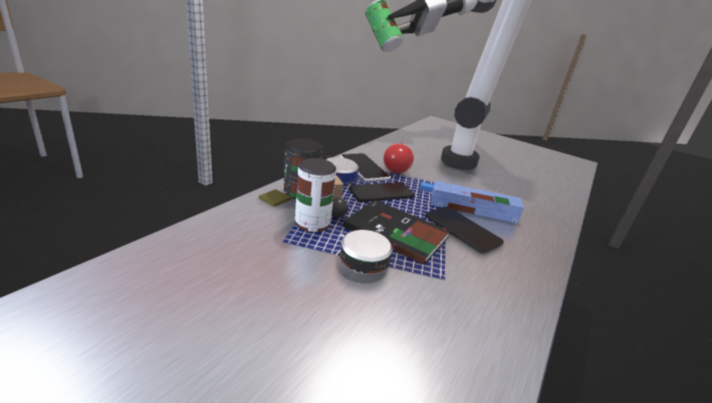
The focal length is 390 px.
| the book at column 400, row 230/pixel column 473, row 123 closer to camera | the book at column 400, row 230 |
| distance the box at column 477, row 201 to pixel column 529, row 240 | 129 millimetres |
| deeper object, the box at column 477, row 201 vs the can at column 315, row 194 | the box |
| the book at column 400, row 230–the ball at column 339, row 207 distance | 122 millimetres |
| range pixel column 353, row 185 to the can at column 315, row 194 | 225 millimetres |
| the ball at column 339, row 207 camera depth | 740 millimetres |
| camera depth of pixel column 398, row 209 | 797 millimetres |
| pixel column 398, row 209 distance from pixel column 636, row 319 | 1429 millimetres |
